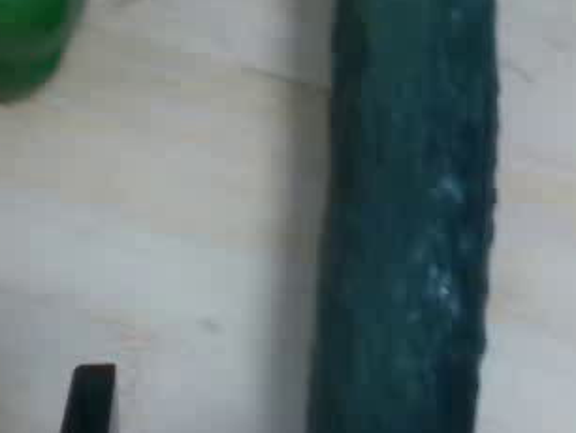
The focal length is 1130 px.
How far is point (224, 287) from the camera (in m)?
0.291
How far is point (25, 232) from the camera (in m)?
0.294
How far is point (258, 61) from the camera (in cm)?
30.8
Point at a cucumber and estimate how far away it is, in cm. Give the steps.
Position in the image: (409, 226)
Edge pixels: (328, 199), (491, 210)
Apparent size = sqrt((491 - 328)^2 + (210 - 199)^2) = 163 px
Physical size ≈ 3.6 cm
Distance = focal length * physical size / apparent size = 1130 * 3.6 / 163 = 25.0 cm
